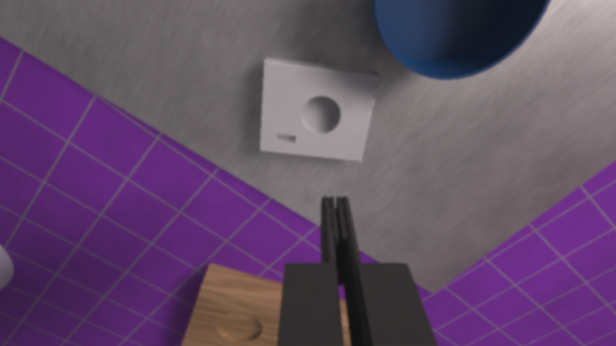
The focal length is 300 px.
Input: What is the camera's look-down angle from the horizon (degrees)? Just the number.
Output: 60
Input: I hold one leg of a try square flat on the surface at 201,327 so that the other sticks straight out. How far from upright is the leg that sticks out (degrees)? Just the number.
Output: 0
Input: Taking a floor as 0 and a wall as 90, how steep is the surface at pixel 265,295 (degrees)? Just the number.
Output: 90
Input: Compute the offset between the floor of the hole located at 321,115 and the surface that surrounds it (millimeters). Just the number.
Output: 11
